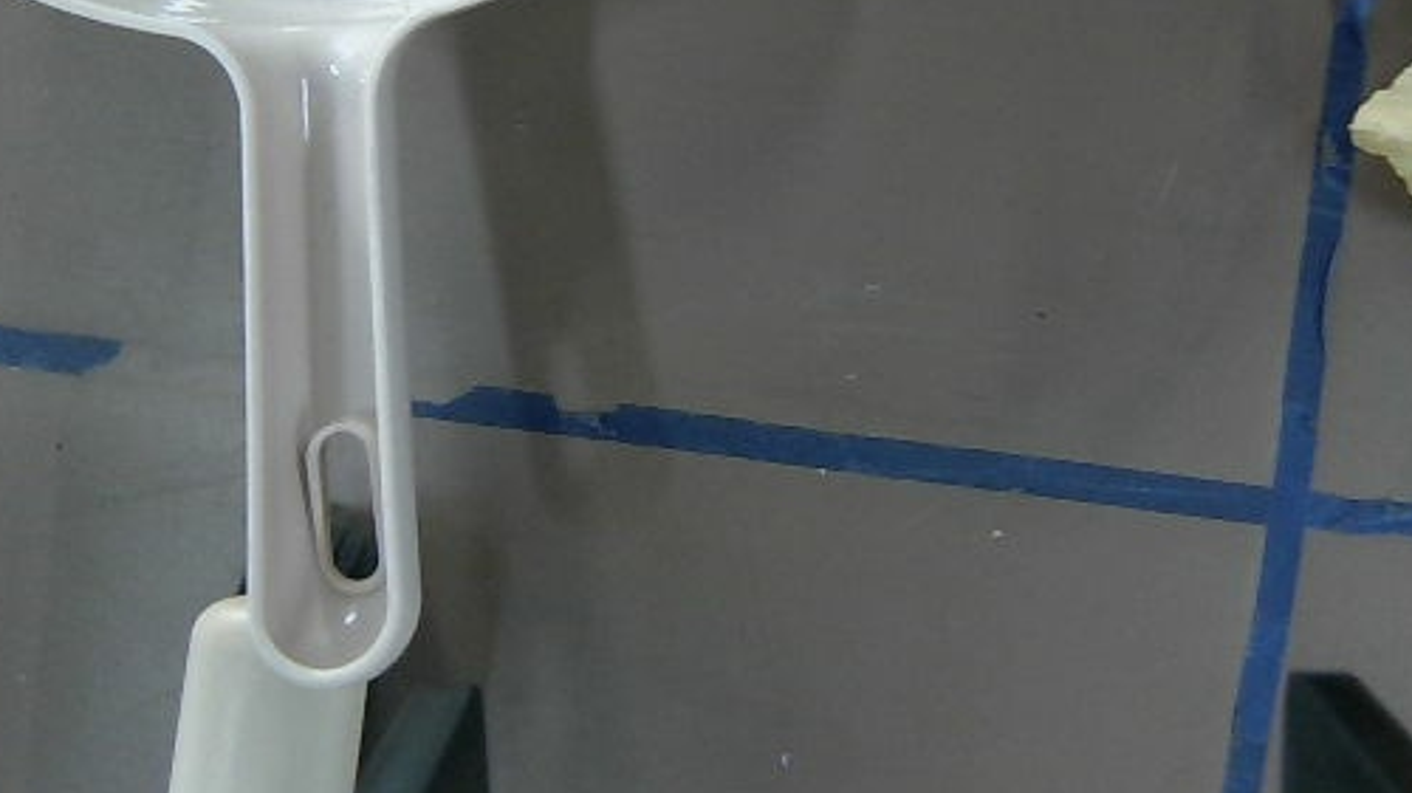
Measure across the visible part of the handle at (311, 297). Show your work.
Actual size ≈ 12.9 cm
Endpoints: (301, 29), (327, 683)
Size in pixels = √((327 − 301)² + (683 − 29)²) = 655 px
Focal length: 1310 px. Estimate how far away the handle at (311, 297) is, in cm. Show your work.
Depth = focal length × actual size ÷ size in pixels = 1310 × 12.9 ÷ 655 = 25.8 cm
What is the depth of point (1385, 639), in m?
0.341
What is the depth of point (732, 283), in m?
0.335
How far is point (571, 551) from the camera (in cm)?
33.9
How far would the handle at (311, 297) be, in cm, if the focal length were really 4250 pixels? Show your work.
Depth = focal length × actual size ÷ size in pixels = 4250 × 12.9 ÷ 655 = 83.7 cm
